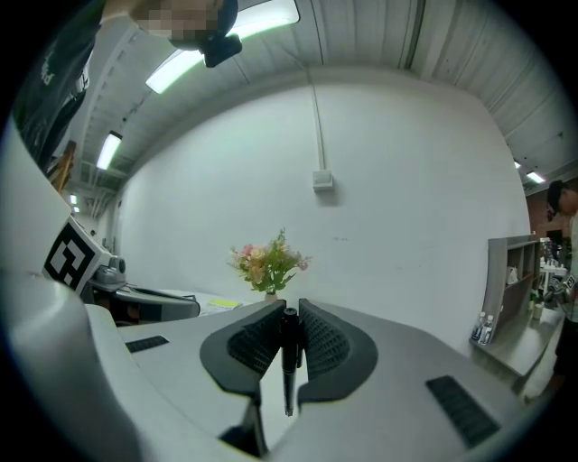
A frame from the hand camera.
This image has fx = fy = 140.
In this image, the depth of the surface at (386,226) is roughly 53.2 centimeters.
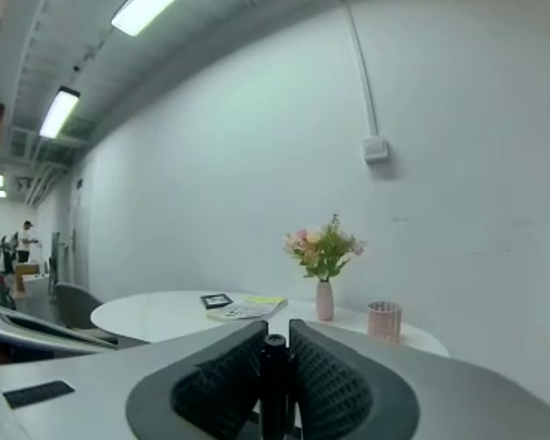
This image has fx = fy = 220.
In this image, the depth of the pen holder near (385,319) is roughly 48.9 centimeters.
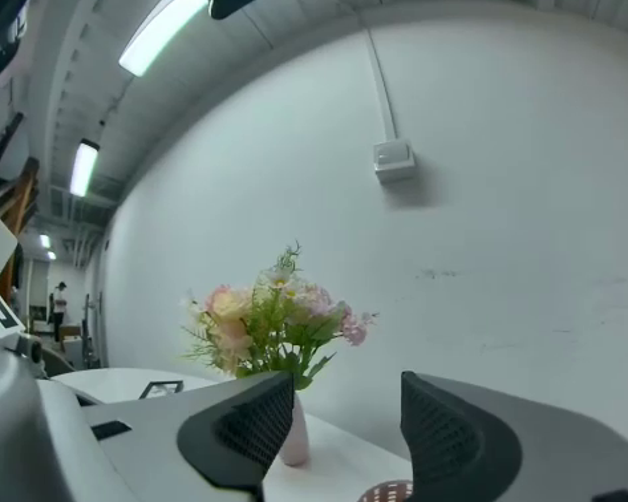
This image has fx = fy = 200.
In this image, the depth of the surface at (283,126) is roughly 69.5 centimeters.
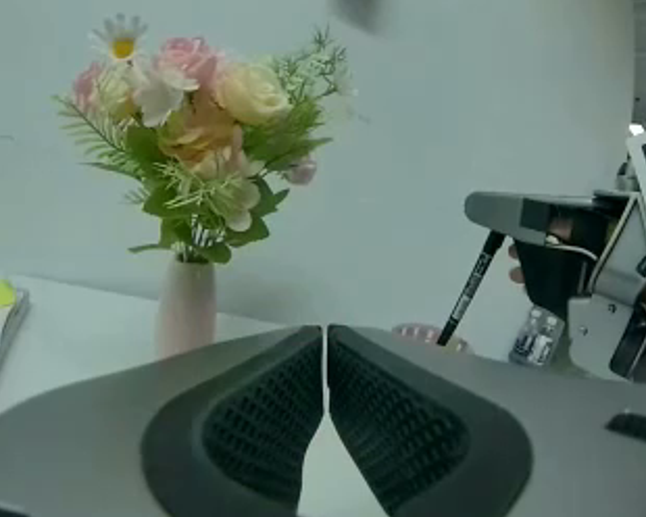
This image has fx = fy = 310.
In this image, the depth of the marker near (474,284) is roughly 25.1 centimeters.
